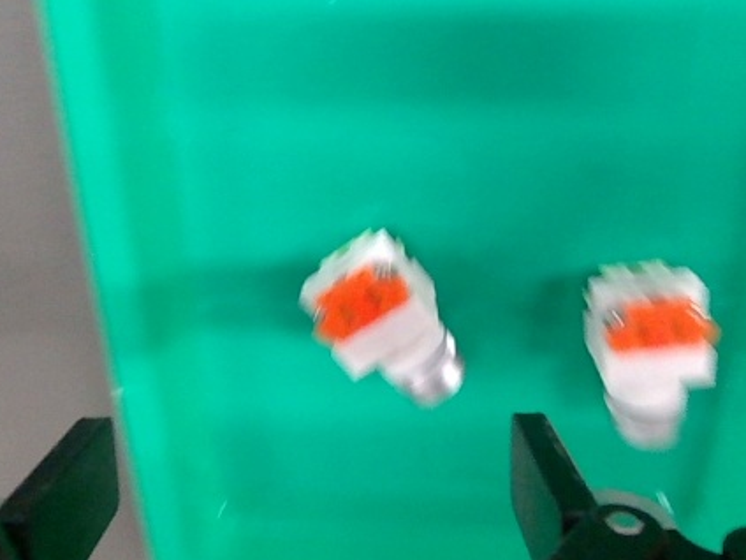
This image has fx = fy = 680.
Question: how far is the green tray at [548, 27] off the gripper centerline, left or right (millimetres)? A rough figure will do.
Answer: Looks like 73 mm right.

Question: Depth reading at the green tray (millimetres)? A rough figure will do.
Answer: Estimated at 225 mm.

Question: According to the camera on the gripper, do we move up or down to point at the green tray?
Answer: Up, as the camera sees it.

